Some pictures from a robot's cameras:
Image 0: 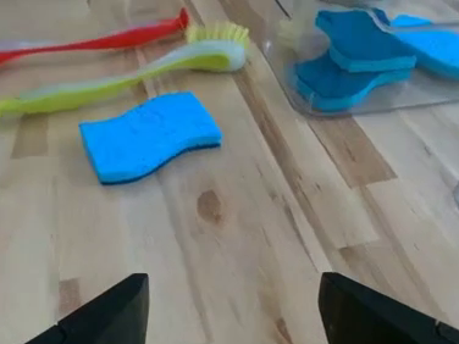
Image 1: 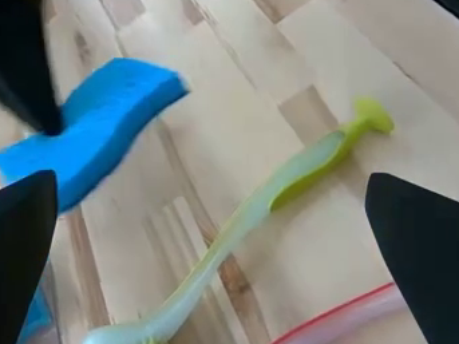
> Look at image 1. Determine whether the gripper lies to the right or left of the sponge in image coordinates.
Right.
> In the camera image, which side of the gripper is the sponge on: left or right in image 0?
Left.
